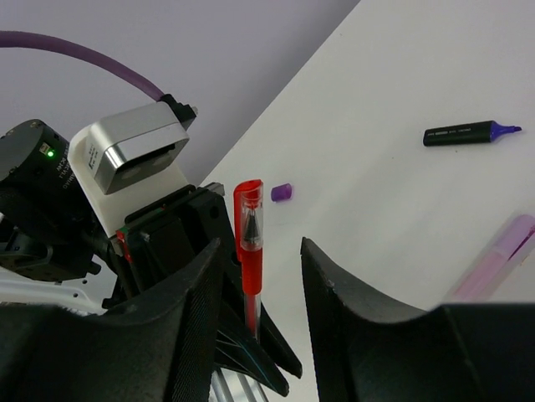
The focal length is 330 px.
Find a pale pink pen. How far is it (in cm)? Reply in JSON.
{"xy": [521, 229], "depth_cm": 29.7}
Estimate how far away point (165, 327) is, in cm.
6.3
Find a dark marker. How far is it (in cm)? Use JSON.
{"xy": [483, 131], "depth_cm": 36.4}
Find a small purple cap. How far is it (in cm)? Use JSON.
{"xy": [281, 193], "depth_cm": 52.1}
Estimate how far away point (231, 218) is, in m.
0.59
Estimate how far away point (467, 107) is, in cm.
40.6
